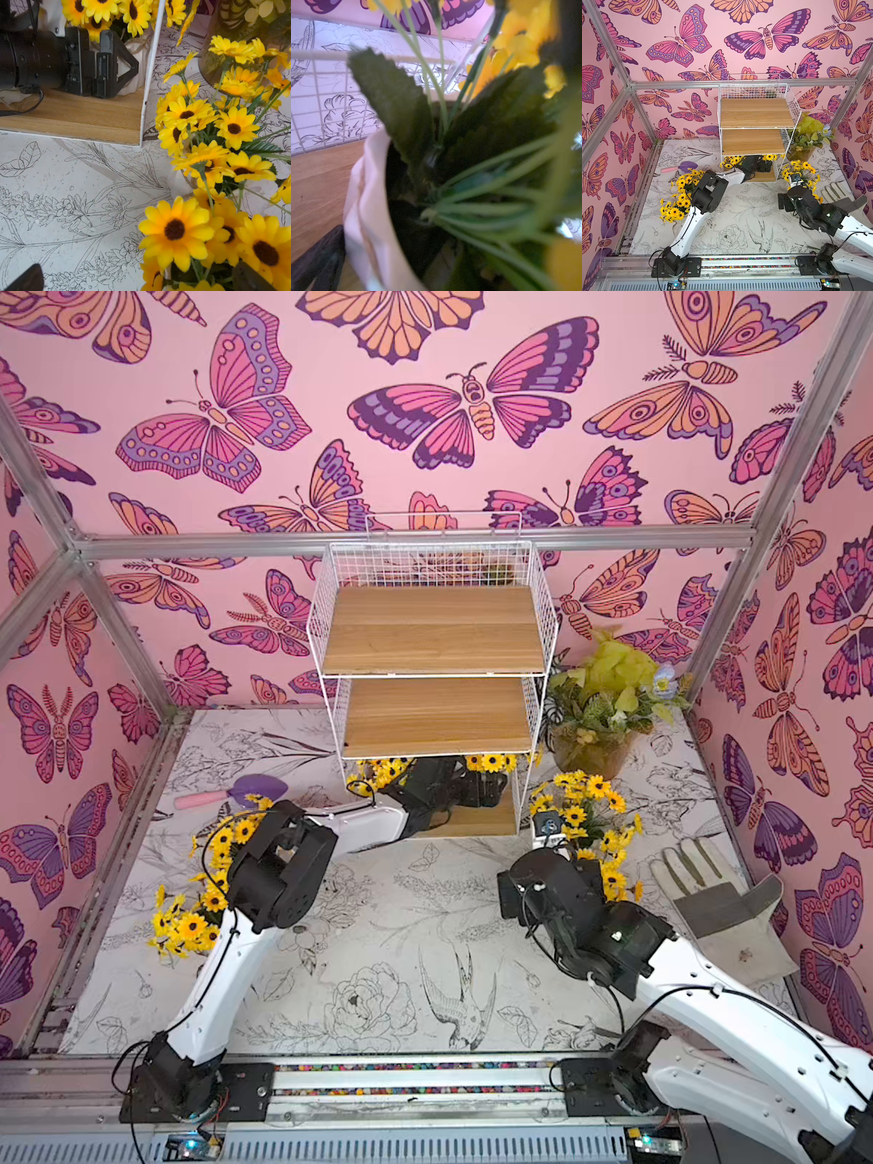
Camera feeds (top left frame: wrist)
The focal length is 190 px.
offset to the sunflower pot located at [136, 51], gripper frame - 0.006 metres to the left / 0.100 metres up / 0.247 metres forward
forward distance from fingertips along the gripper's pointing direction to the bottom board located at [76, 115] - 0.244 metres
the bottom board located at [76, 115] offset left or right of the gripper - 0.101 metres to the left
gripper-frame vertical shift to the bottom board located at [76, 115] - 0.016 metres up
